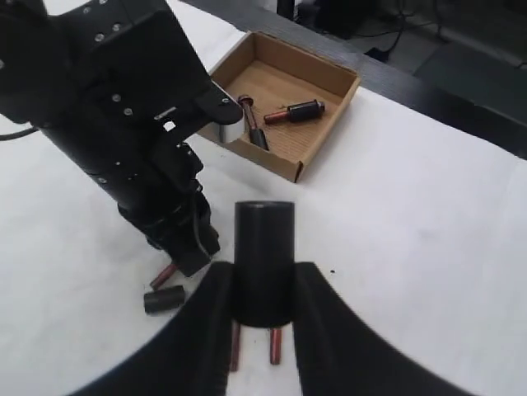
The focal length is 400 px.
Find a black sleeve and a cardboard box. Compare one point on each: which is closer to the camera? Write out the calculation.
Black sleeve: at (264, 239), depth ≈ 11.3 cm
Cardboard box: at (272, 82), depth ≈ 52.1 cm
Depths: 11.3 < 52.1
Answer: black sleeve
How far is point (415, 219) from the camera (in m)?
0.426
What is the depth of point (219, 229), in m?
0.403
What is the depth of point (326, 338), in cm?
7.9
